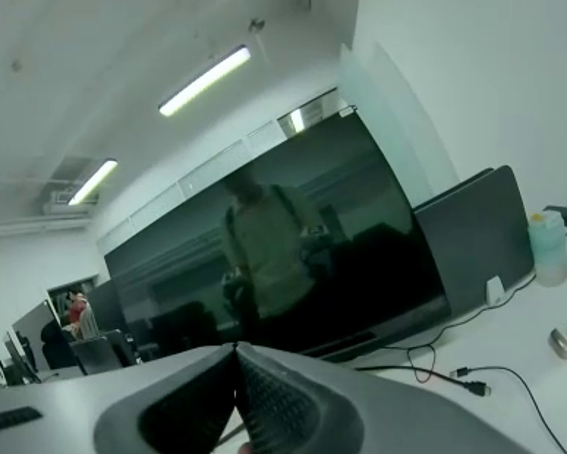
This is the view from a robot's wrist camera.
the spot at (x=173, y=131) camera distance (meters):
2.86
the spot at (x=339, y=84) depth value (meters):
2.57
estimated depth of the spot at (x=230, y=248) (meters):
0.36
